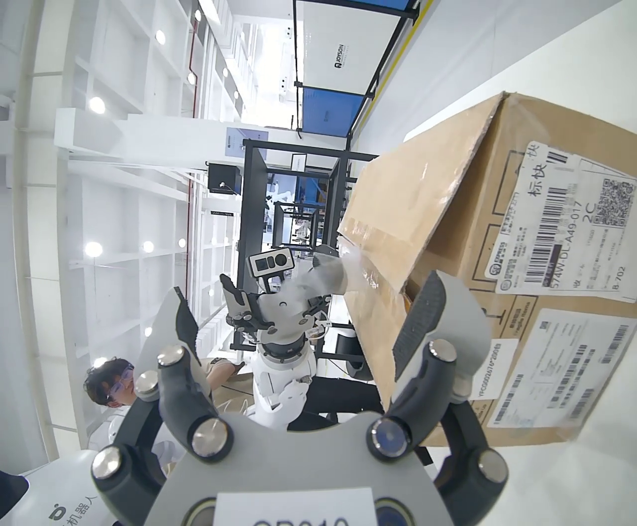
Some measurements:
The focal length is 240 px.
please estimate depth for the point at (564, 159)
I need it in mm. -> 123 millimetres.
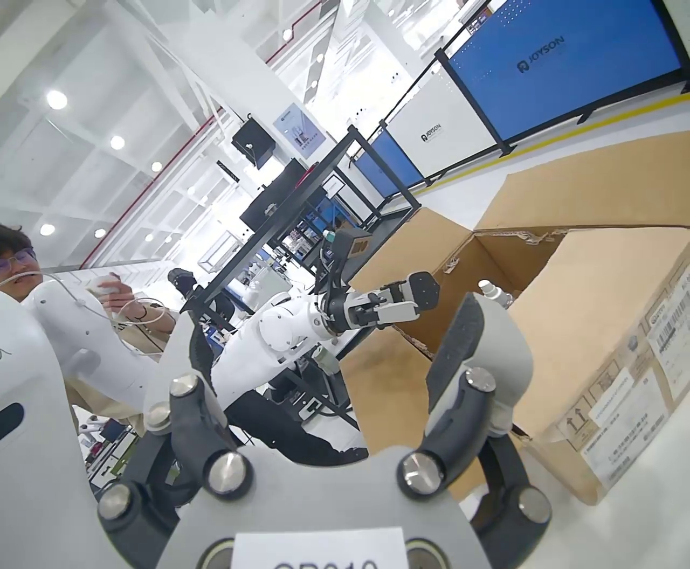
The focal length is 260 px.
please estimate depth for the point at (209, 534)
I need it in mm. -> 49 millimetres.
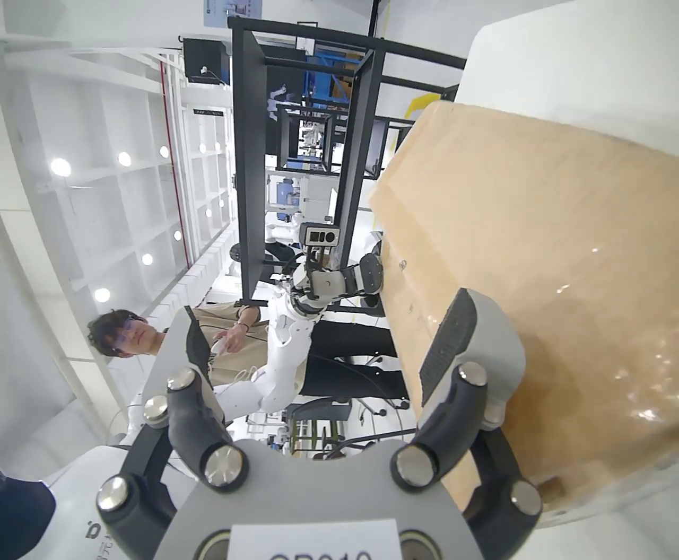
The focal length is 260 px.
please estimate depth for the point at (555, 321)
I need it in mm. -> 112 millimetres.
